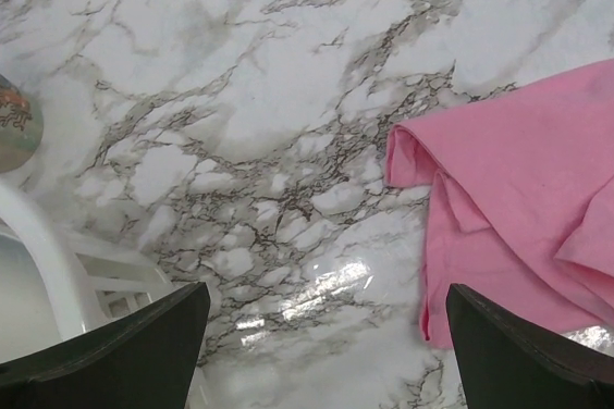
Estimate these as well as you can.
<question>Would a small leftward shift of the gripper, as seen by the wrist camera, take it away from or toward the patterned mug @ (19,125)?</question>
<answer>Toward.</answer>
<question>If a curtain were drawn across the photo starting from the left edge, would the pink fabric @ (561,175) be hidden before the centre is?</question>
<answer>No.</answer>
